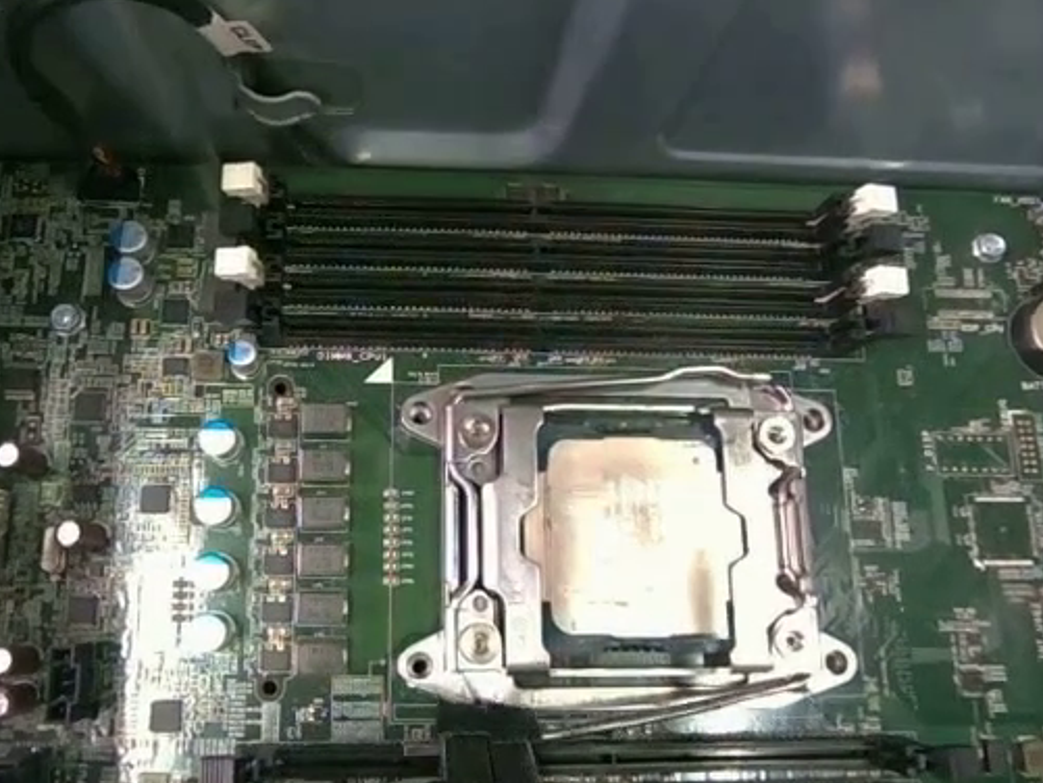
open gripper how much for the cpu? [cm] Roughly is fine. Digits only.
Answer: 5
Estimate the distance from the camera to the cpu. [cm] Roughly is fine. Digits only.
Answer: 18
